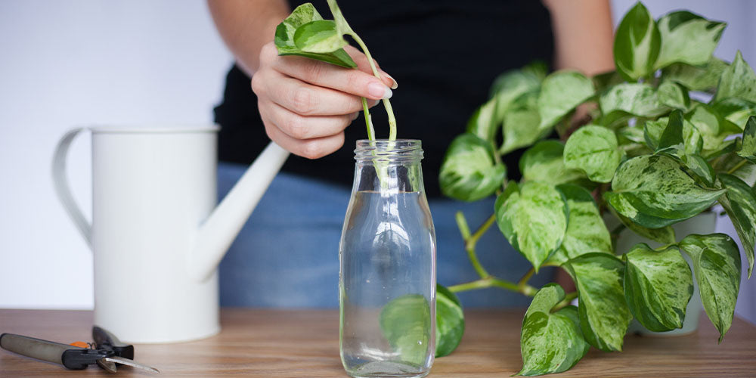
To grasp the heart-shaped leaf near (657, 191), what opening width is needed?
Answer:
2.2 inches
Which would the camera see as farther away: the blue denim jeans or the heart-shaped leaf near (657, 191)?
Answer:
the blue denim jeans
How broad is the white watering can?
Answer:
6.0 inches
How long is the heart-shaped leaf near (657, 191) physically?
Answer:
3.2 inches
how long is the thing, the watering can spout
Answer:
5.6 inches
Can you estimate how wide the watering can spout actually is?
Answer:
1.1 inches
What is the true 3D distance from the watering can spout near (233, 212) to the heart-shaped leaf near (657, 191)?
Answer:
14.8 inches
